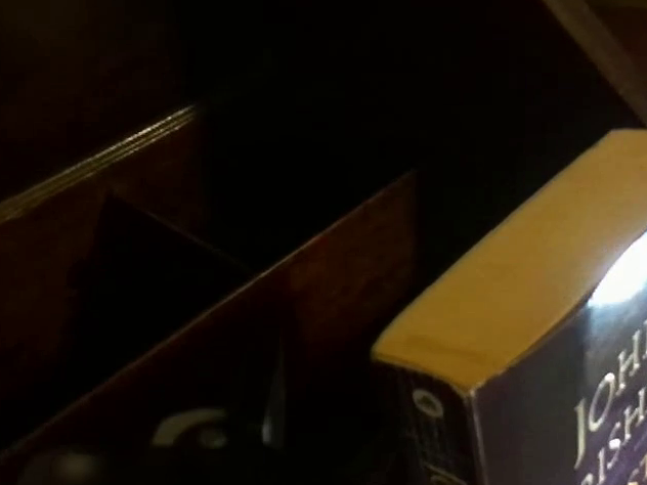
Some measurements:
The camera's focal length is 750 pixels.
Query: Length of the straight line joining the surface at <37, 268> and the surface at <424, 354>?
A: 15 cm
B: 27 cm
Result: B
Query: Estimate how far from the lens the surface at <588, 120> is.
A: 46 cm
B: 29 cm
C: 18 cm
Result: B
Query: The surface at <554, 299> is how far from the surface at <463, 453> in cm? No need to be exact.
Result: 4 cm
Query: Does the surface at <37, 268> appear deeper in the image than the surface at <463, 453>?
A: No
B: Yes
Result: B
